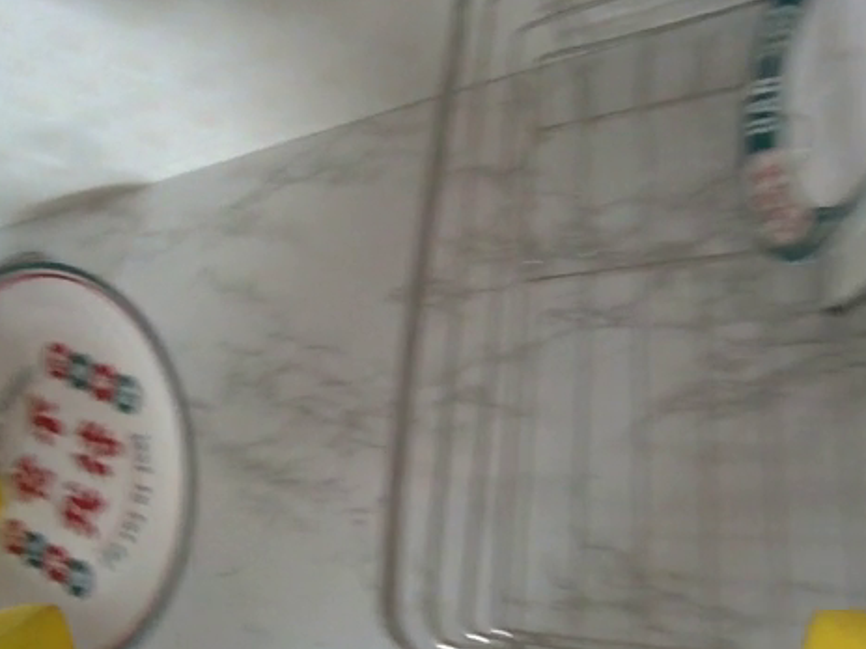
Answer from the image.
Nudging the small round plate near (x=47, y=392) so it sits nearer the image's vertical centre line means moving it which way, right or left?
right

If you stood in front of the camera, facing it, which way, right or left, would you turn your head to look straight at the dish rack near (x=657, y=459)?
left

